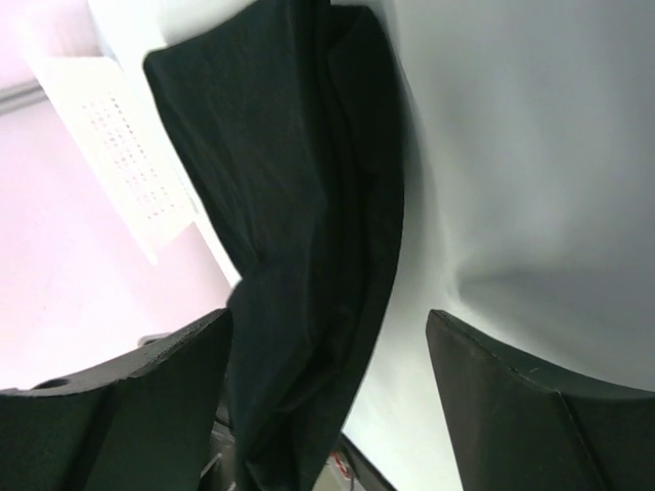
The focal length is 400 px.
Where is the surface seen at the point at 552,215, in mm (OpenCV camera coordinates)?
(54, -8, 98)

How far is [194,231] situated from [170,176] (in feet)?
0.93

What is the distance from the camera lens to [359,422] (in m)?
0.43

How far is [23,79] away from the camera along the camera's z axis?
0.74m

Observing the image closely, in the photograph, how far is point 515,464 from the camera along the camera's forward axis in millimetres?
76

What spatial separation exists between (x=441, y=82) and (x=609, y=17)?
42mm

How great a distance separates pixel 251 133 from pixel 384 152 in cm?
9.6

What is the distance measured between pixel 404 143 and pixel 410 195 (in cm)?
2.1

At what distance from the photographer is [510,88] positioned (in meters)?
0.09

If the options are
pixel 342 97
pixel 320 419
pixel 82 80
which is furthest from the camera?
pixel 82 80

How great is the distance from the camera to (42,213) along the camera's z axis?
2.546 feet

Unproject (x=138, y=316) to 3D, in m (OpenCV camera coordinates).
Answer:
(-0.423, 0.147, 0.871)

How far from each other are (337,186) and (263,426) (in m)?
0.10

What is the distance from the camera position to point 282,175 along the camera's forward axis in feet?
0.60

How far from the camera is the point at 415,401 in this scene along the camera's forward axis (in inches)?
9.94

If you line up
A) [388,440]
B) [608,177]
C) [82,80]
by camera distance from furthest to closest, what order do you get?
1. [82,80]
2. [388,440]
3. [608,177]

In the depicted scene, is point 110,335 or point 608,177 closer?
point 608,177

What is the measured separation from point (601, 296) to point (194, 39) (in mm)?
216

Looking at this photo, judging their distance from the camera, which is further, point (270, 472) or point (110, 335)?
point (110, 335)

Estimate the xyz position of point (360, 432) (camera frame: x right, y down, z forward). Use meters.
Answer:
(0.033, 0.211, 0.460)

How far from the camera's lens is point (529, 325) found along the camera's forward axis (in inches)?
4.93

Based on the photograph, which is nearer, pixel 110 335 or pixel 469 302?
pixel 469 302

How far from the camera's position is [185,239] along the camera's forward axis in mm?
895
